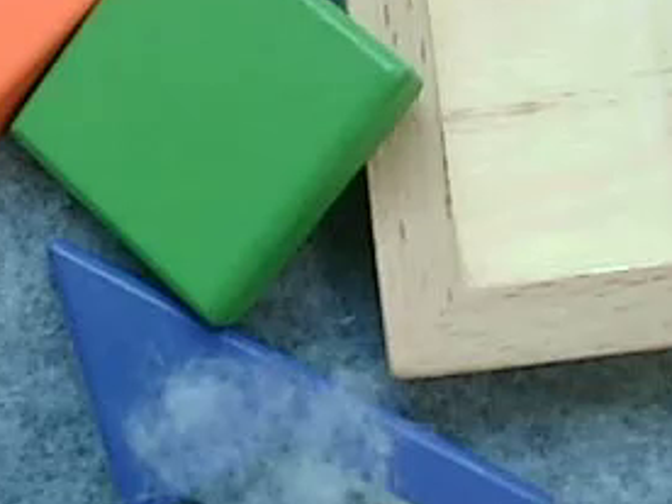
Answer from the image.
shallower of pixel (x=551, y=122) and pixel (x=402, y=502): pixel (x=402, y=502)
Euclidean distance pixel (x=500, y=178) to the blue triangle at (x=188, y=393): 44 mm
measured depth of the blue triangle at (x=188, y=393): 122 mm
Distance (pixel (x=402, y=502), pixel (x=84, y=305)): 43 mm
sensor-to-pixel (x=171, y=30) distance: 124 mm
